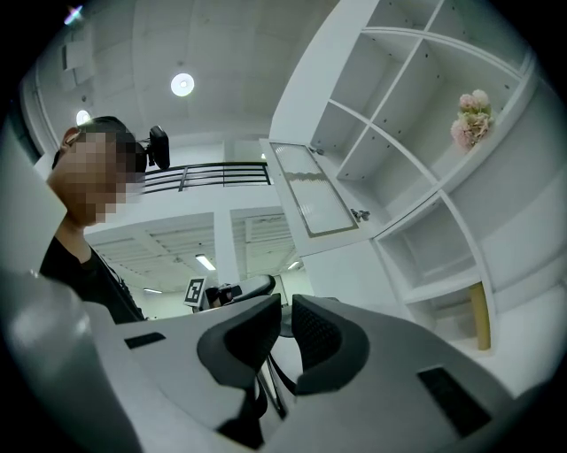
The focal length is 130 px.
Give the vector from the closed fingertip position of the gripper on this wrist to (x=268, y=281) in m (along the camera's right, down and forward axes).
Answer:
(-0.023, 0.048, 0.126)

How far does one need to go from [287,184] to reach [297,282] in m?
6.50

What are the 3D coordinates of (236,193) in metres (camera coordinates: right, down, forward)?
(-0.749, -0.522, 1.966)

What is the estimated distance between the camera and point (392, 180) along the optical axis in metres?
0.54

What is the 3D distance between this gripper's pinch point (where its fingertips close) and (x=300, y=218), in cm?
33.0

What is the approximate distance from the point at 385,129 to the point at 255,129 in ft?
13.31

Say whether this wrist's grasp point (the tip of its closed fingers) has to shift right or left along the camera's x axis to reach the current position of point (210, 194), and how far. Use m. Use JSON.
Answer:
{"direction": "left", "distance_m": 1.129}

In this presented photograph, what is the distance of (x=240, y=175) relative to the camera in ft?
8.32

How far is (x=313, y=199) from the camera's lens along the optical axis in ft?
1.58

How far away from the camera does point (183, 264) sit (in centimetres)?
338.5

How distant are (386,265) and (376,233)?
0.416 feet

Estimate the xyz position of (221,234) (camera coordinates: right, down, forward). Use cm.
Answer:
(-79.9, 10.1, 158.5)

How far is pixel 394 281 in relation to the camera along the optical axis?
1.248ft

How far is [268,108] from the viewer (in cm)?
299.9

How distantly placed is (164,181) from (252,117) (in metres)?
2.87

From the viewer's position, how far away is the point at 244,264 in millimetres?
4534

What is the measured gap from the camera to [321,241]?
39.3cm

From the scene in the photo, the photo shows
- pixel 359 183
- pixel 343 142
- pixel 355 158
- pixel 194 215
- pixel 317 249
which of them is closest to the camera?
pixel 317 249

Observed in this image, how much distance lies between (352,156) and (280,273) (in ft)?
21.83

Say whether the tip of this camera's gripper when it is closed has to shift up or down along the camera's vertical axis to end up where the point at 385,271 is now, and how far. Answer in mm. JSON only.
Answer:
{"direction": "down", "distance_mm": 110}

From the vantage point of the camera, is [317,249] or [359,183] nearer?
[317,249]

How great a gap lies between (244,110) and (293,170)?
3909 mm

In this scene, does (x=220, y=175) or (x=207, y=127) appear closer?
(x=220, y=175)

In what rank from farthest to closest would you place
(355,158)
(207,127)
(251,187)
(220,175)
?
(207,127)
(220,175)
(251,187)
(355,158)

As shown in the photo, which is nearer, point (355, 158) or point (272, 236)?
point (355, 158)

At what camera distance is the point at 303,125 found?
121.2cm

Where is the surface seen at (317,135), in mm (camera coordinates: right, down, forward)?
(196, -554, 705)
